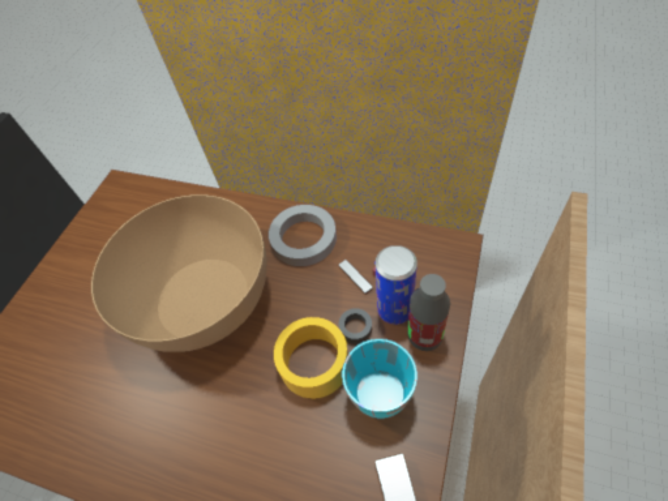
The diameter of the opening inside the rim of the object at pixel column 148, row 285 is 24 centimetres.
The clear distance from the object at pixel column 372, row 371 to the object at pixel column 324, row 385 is 1 centimetre.
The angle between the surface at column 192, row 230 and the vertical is 27°.
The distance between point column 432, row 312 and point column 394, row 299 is 7 centimetres.
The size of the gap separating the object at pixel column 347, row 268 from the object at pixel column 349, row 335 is 3 centimetres.
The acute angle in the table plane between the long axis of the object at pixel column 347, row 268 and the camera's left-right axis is 53°.
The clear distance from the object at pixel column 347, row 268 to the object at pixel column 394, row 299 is 2 centimetres.
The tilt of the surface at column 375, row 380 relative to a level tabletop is 1°.
